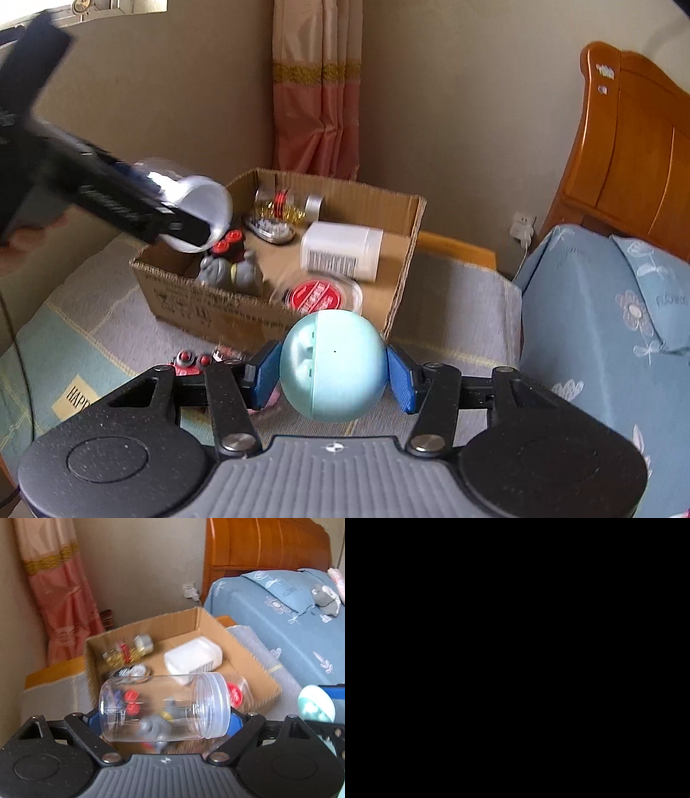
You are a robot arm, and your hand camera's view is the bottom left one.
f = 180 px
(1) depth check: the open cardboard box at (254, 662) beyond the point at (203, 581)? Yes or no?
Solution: No
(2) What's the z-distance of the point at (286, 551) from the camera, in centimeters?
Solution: About 99.9 cm
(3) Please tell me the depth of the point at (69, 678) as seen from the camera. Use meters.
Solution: About 0.330 m
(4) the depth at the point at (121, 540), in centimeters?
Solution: About 79.0 cm
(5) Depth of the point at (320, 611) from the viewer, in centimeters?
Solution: About 77.8 cm
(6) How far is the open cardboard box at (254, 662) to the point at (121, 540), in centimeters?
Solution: About 89.7 cm
